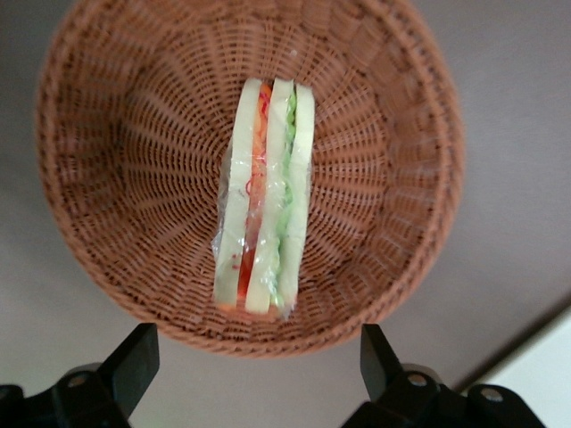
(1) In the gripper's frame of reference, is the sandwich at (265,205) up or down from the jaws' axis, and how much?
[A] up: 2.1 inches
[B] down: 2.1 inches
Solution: A
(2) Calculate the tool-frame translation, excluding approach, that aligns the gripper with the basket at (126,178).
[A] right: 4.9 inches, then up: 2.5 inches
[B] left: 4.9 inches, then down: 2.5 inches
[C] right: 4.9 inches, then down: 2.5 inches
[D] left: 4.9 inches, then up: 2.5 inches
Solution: D
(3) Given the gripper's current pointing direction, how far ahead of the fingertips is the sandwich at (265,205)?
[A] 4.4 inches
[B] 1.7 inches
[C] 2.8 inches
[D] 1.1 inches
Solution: B
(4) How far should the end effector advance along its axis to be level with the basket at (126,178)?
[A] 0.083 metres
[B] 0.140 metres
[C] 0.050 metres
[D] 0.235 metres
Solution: B
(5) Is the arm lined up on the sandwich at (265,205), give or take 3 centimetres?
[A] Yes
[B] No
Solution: B
